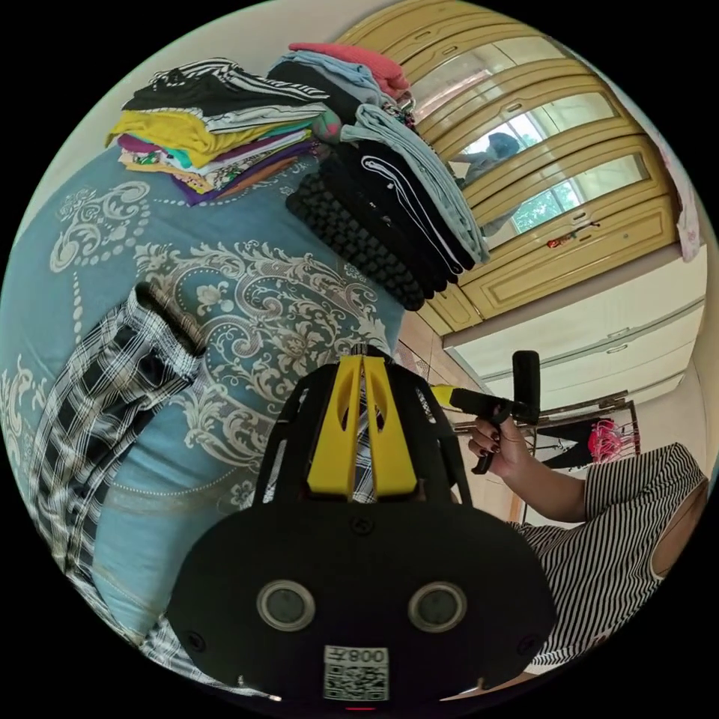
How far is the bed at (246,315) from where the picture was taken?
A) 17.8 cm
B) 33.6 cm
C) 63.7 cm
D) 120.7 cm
B) 33.6 cm
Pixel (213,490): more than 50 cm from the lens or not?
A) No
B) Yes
A) No
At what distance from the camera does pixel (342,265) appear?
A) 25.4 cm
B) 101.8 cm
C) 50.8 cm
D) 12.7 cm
C) 50.8 cm
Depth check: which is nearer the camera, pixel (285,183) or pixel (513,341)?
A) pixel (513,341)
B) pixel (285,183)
B) pixel (285,183)
